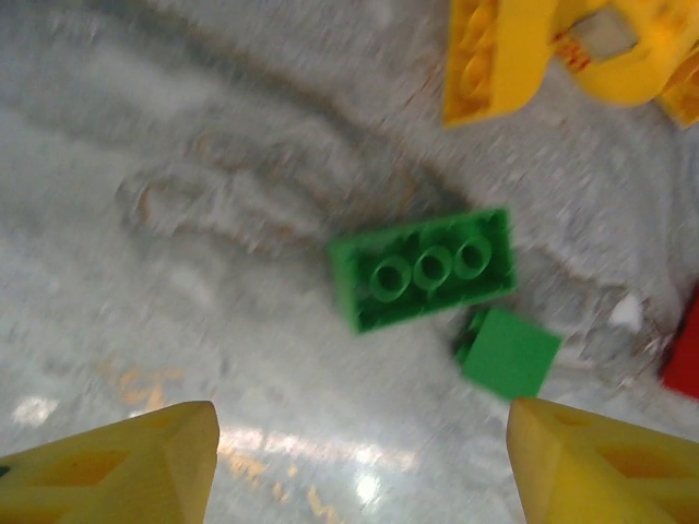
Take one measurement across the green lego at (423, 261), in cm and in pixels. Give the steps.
Real size ~ 3.1 cm
Edges: (416, 224), (434, 311)
Apparent size = sqrt((434 - 416)**2 + (311 - 224)**2) = 89 px
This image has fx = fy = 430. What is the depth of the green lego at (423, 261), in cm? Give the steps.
Depth = focal length * real size / apparent size = 430 * 3.1 / 89 = 15.0 cm
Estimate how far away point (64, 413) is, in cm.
13.8
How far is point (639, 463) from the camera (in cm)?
6.9
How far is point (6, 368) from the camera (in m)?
0.131
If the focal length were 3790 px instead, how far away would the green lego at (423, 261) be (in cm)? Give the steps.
Depth = focal length * real size / apparent size = 3790 * 3.1 / 89 = 132.0 cm
